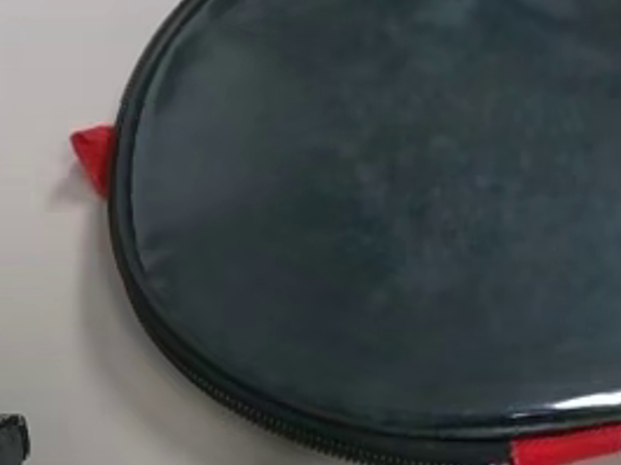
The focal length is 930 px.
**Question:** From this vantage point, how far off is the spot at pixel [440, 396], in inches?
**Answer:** 7.9

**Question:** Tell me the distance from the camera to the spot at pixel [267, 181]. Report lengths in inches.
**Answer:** 9.3

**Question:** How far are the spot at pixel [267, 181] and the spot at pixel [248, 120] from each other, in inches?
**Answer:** 0.8

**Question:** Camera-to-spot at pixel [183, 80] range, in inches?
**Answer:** 10.0

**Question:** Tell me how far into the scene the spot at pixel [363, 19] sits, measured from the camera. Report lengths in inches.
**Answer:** 10.2

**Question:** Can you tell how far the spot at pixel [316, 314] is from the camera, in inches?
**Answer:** 8.5

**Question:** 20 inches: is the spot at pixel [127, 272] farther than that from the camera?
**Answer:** no

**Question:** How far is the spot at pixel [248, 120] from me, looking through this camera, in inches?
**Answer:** 9.7

